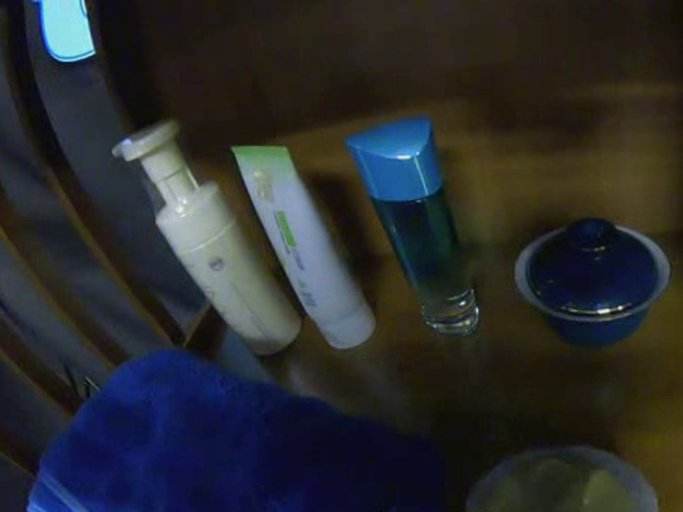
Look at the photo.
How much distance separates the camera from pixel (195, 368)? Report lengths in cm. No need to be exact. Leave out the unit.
24

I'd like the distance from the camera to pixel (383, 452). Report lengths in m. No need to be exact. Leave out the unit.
0.17

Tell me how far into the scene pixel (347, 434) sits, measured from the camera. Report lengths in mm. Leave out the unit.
185

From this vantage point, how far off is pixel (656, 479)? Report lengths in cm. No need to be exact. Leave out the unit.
16

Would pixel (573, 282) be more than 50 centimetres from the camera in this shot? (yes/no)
No.

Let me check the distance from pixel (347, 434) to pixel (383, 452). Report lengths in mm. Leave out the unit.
18

